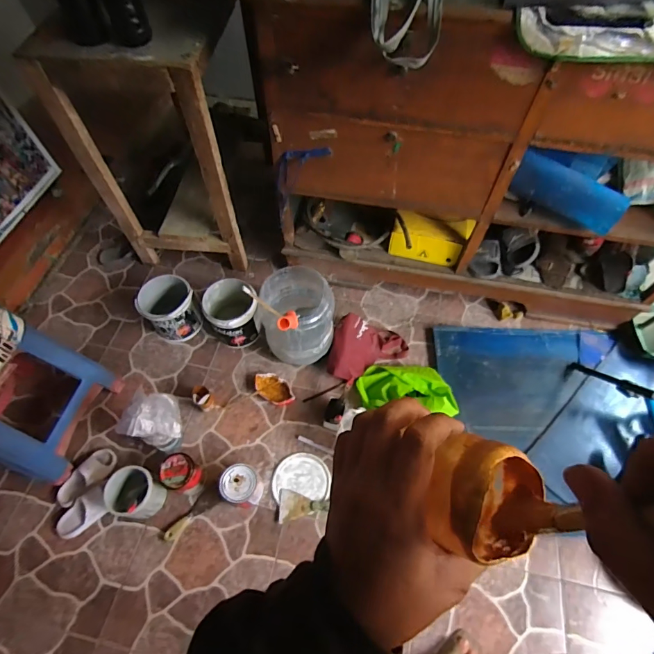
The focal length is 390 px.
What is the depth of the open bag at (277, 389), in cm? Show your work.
Endpoints: (254, 376), (293, 401)
Physical span ≈ 16.5 cm
Span in pixels = √((293 - 254)² + (401 - 376)²) = 46 px
Distance from the camera = focal length · physical span / span in pixels = 390 · 16.5 / 46 = 139.9 cm
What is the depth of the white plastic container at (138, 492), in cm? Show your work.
Endpoints: (103, 492), (167, 492)
Physical span ≈ 19.2 cm
Span in pixels = 167 - 103 = 64 px
Distance from the camera = focal length · physical span / span in pixels = 390 · 19.2 / 64 = 117.0 cm
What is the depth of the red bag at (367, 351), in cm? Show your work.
Endpoints: (336, 325), (405, 356)
Physical span ≈ 27.6 cm
Span in pixels = √((405 - 336)² + (356 - 325)²) = 76 px
Distance from the camera = focal length · physical span / span in pixels = 390 · 27.6 / 76 = 141.6 cm
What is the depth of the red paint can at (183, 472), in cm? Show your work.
Endpoints: (158, 472), (202, 472)
Physical span ≈ 13.3 cm
Span in pixels = 202 - 158 = 44 px
Distance from the camera = focal length · physical span / span in pixels = 390 · 13.3 / 44 = 117.9 cm
